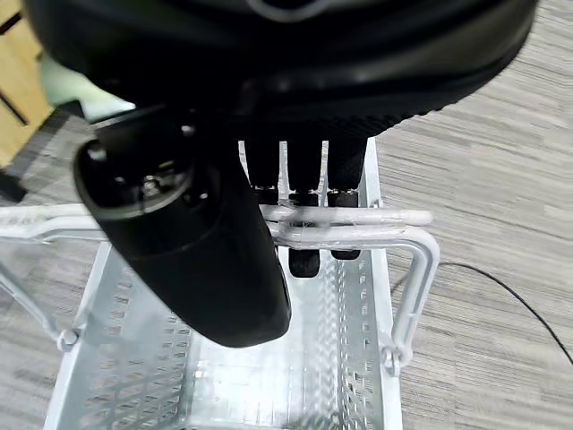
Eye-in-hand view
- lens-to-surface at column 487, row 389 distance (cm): 60.0
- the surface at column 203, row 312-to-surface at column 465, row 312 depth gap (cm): 59.5
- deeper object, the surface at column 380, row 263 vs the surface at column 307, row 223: surface at column 380, row 263
